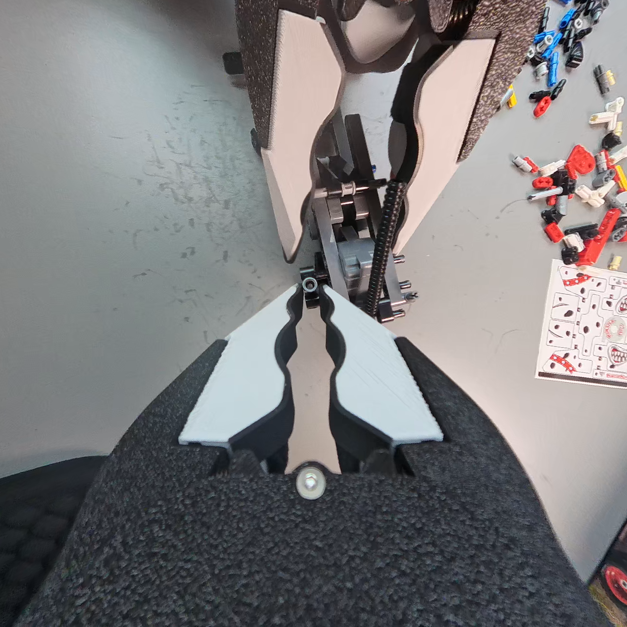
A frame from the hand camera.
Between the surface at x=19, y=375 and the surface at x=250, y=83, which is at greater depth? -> the surface at x=19, y=375
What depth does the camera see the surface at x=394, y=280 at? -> ~6.1 in
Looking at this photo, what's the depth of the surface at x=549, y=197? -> ~8.8 in
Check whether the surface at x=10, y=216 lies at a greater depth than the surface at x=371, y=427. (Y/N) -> Y
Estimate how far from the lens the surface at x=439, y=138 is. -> ~4.5 in
